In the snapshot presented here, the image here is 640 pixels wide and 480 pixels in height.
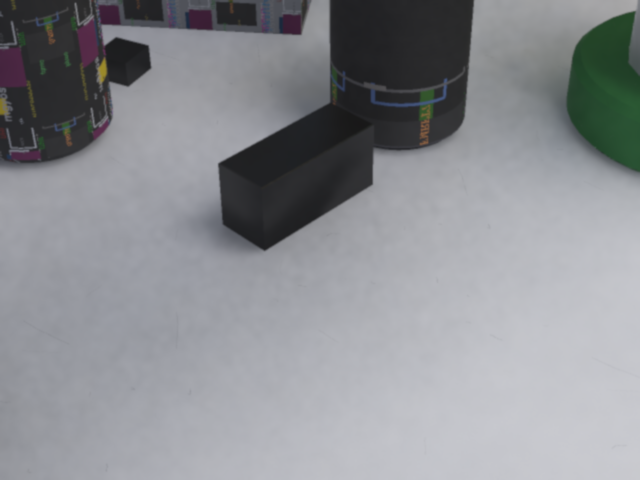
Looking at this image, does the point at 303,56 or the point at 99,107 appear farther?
the point at 303,56

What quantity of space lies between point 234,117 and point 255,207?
0.392 ft

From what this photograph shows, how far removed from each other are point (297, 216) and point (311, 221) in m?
0.012

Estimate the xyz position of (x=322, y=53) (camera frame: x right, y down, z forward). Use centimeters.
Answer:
(0.2, -11.2, 69.6)

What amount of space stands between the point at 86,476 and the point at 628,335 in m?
0.235

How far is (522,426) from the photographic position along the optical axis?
1.502ft

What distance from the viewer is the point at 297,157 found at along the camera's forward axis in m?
0.542

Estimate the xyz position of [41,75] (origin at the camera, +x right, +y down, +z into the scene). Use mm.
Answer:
(-137, -81, 571)

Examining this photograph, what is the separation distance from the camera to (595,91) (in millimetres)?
595

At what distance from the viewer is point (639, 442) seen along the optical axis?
1.479 feet

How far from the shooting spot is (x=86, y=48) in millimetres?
583

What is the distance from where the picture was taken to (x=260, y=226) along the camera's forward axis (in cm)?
53.8

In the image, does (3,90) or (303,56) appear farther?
(303,56)

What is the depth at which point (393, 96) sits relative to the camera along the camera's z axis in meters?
0.588

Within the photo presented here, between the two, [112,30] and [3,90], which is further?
[112,30]

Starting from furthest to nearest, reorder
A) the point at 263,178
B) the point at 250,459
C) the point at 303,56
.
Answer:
the point at 303,56 → the point at 263,178 → the point at 250,459

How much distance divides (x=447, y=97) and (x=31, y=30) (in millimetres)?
210

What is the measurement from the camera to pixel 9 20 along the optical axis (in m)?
0.549

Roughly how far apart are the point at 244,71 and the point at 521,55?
0.544 feet

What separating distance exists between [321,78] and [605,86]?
166 millimetres

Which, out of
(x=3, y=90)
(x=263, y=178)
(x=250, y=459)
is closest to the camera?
(x=250, y=459)

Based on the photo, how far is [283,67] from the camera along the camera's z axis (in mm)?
683

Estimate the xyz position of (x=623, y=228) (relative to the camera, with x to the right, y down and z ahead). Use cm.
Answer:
(14.6, -0.6, 55.8)
